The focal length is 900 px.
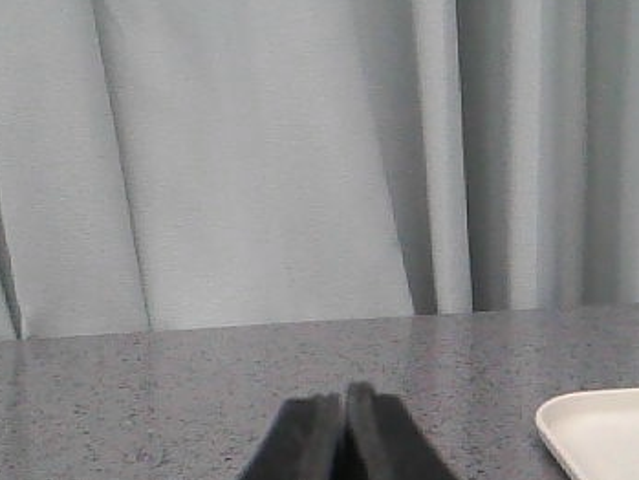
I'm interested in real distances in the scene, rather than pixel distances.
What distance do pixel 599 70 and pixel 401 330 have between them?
0.243 meters

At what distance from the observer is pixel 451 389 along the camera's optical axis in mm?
503

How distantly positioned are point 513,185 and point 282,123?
0.177 m

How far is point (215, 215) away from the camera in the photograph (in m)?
0.636

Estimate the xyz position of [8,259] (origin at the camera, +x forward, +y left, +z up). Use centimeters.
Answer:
(63.4, 21.7, -1.3)

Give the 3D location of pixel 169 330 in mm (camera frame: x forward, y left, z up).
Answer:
(639, 106, -64)

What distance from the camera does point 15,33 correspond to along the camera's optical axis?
583mm

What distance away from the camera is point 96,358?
0.587 m

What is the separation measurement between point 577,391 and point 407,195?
21.6cm

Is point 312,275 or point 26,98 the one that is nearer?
point 26,98

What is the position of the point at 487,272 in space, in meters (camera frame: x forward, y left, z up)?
(0.682, -0.129, -0.024)

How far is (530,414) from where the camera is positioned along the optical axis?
18.16 inches

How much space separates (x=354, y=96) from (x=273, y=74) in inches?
2.26

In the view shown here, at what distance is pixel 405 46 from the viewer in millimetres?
633

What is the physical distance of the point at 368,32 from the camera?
62.9 centimetres

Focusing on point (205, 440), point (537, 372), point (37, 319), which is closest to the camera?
point (205, 440)

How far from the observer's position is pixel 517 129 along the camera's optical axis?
0.647m

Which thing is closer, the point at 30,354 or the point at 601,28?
the point at 30,354

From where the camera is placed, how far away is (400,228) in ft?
2.158

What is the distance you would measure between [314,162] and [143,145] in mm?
119

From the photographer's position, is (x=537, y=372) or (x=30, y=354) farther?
(x=30, y=354)

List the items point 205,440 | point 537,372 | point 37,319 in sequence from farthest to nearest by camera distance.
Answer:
point 37,319
point 537,372
point 205,440

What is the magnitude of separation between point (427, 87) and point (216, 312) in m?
0.219
